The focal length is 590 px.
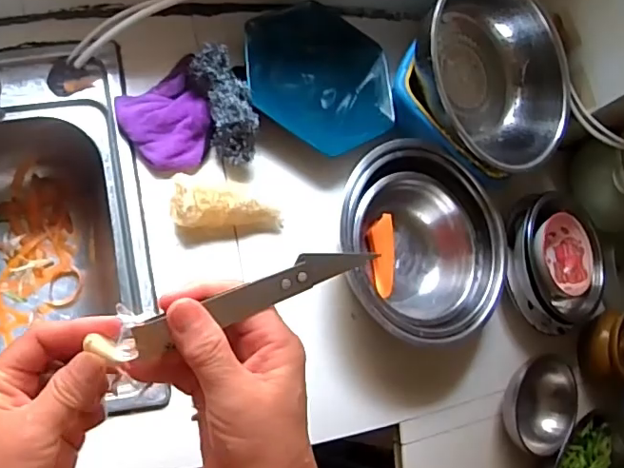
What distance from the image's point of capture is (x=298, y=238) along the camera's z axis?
690mm

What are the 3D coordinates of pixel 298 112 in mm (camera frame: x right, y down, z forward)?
(-12, -145, 699)

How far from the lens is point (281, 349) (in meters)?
0.304

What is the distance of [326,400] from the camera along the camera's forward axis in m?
0.684

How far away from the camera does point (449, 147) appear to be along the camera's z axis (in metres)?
0.727

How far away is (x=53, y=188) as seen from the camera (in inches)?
29.04

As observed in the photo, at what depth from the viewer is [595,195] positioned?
87.4 centimetres

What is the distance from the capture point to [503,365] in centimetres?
77.3

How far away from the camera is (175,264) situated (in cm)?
62.3

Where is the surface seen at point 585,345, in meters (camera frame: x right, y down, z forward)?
(0.451, 0.161, 0.855)

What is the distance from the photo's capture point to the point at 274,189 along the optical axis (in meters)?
0.686
